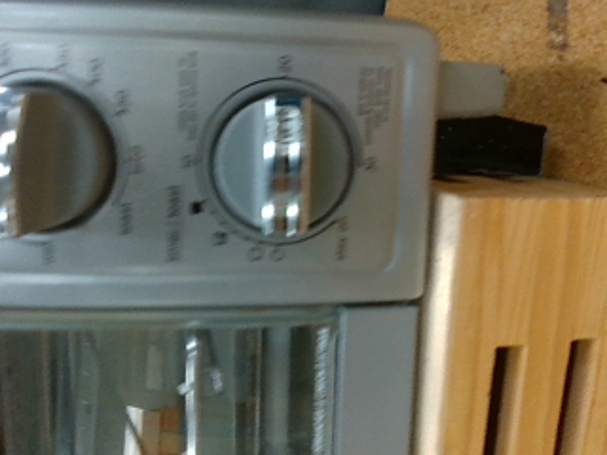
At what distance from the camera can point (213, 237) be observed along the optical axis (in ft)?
0.511

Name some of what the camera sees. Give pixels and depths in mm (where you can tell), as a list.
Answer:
- pale wooden crate (516,323): 170 mm
- glass door (209,389)

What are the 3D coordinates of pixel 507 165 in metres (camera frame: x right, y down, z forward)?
(0.083, -0.026, 0.248)

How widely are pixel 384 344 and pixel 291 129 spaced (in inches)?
2.85

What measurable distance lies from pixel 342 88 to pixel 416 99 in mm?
21

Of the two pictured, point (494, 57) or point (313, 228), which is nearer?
point (313, 228)

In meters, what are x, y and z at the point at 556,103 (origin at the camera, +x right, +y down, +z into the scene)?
(0.092, -0.047, 0.222)

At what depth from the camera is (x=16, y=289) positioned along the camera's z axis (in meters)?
0.153

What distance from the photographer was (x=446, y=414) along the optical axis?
17.0 cm

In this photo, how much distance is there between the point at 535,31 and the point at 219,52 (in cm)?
14.7

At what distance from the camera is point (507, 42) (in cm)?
25.5

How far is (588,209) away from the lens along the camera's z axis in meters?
0.169

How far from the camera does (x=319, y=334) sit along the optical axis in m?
0.172

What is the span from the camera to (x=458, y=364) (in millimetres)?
168

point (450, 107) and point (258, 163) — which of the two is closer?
point (258, 163)

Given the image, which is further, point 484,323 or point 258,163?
point 484,323

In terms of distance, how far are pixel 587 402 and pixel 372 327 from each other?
7.3cm

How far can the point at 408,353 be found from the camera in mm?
172
